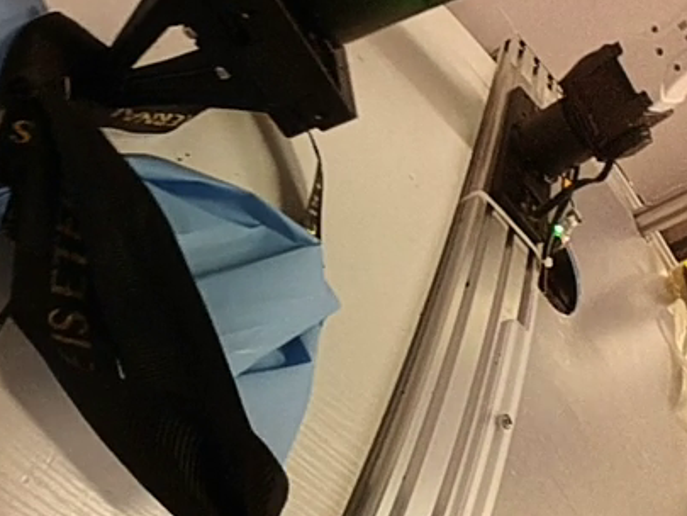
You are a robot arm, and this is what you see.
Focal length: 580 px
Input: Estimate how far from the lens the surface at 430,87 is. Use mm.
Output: It's 501 mm away.
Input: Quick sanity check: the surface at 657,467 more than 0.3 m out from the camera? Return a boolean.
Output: True
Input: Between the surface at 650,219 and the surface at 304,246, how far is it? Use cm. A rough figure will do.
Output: ~66 cm
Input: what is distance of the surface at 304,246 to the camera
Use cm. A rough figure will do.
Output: I'd say 23 cm.
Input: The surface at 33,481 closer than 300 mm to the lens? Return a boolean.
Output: True
